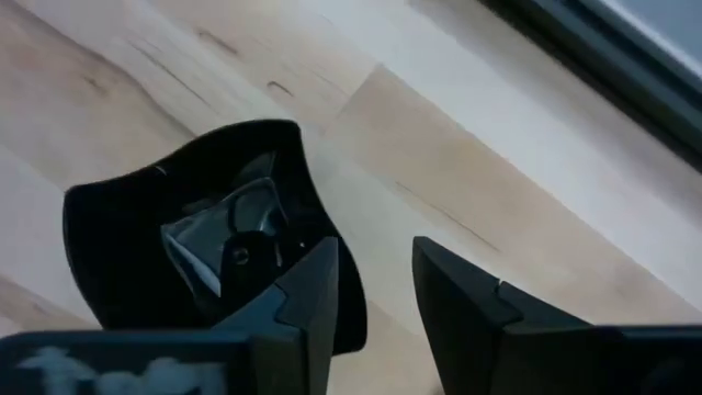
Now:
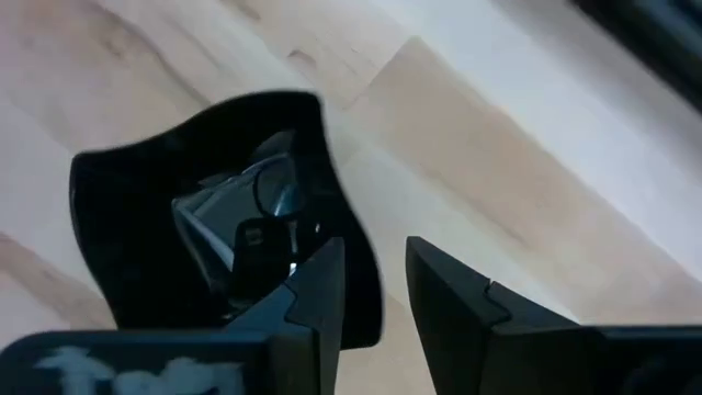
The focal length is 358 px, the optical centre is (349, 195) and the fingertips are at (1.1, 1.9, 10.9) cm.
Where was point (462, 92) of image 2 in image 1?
[427, 114]
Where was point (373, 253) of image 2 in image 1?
[355, 264]
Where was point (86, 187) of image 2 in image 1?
[79, 216]
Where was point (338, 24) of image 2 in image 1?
[310, 57]
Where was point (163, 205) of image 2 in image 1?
[152, 231]
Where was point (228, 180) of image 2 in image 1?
[213, 206]
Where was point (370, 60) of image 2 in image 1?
[340, 88]
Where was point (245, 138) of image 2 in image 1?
[227, 165]
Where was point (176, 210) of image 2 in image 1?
[164, 235]
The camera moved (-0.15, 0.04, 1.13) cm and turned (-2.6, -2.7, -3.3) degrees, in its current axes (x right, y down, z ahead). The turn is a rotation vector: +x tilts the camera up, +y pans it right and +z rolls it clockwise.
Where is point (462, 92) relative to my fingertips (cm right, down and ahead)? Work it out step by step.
Same point in image 1: (427, 114)
Lens distortion: small
Corrected for the turn = (427, 114) rotated by (2.6, 2.7, 3.3) degrees = (451, 101)
Disparity in x = 451 - 462 = -11 px
Pixels from centre = 451 - 349 = 102 px
Depth = (focal length * move right - pixels from centre * move ahead) / disparity = (358 * (-0.15) - 102 * 1.13) / (-11) = (-53.7 - 115.26) / (-11) = -168.96 / (-11) = 15.4 cm
Right of the camera = (x - centre x) * depth / focal length = (462 - 349) * 15.4 / 358 = 4.9 cm
Down from the camera = (y - centre y) * depth / focal length = (92 - 195) * 15.4 / 358 = -4.4 cm
From the fingertips = (right, down, depth) - fingertips = (4.9, -4.4, 15.4) - (1.1, 1.9, 10.9) = (3.8, -6.3, 4.5) cm
Would the fingertips close on that exact spot? no
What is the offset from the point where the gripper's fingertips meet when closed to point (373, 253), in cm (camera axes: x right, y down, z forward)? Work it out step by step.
Same point in image 1: (355, 264)
Lens distortion: small
Corrected for the turn = (355, 264) rotated by (2.6, 2.7, 3.3) degrees = (368, 248)
Disparity in x = 368 - 373 = -5 px, too small to triangulate
Depth: about 12.2 cm
Right of the camera = (x - centre x) * depth / focal length = (373 - 349) * 12.2 / 358 = 0.8 cm
Down from the camera = (y - centre y) * depth / focal length = (253 - 195) * 12.2 / 358 = 2.0 cm
From the fingertips = (right, down, depth) - fingertips = (0.8, 2.0, 12.2) - (1.1, 1.9, 10.9) = (-0.3, 0.1, 1.3) cm
Would the fingertips close on that exact spot? maybe
